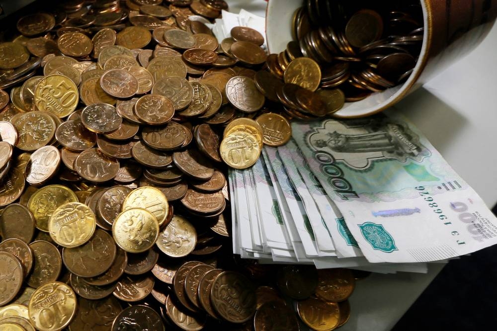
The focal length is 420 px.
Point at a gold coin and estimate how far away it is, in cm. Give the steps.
Location: (48, 203)
Edges: (34, 216), (66, 187)
Size in pixels = √((66 - 34)² + (216 - 187)²) = 43 px
Actual size ≈ 1.7 cm
Distance = focal length · actual size / size in pixels = 420 · 1.7 / 43 = 16.6 cm
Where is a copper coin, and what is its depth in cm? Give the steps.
Location: (91, 255)
Edges: (67, 268), (115, 243)
Size in pixels = √((115 - 67)² + (268 - 243)²) = 54 px
Actual size ≈ 1.9 cm
Distance = focal length · actual size / size in pixels = 420 · 1.9 / 54 = 14.8 cm
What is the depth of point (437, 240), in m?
0.154
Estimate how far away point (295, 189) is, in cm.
16.9
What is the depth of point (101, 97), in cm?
18.3
